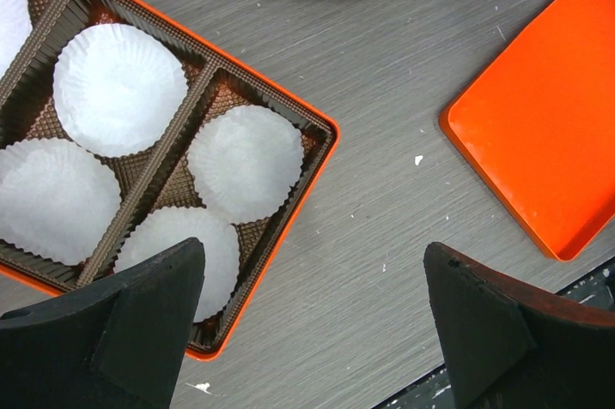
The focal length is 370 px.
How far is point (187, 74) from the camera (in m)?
0.297
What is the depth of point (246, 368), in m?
0.326
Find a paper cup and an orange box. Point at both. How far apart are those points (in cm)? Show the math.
Paper cup: pixel (45, 198), depth ~ 27.9 cm
Orange box: pixel (563, 123), depth ~ 38.0 cm
Difference across the image ~ 46.8 cm
Depth difference = 38.0 - 27.9 = 10.1 cm
Distance = sqrt(difference across the image**2 + depth difference**2) = sqrt(46.8**2 + 10.1**2) = 47.9 cm
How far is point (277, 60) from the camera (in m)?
0.322
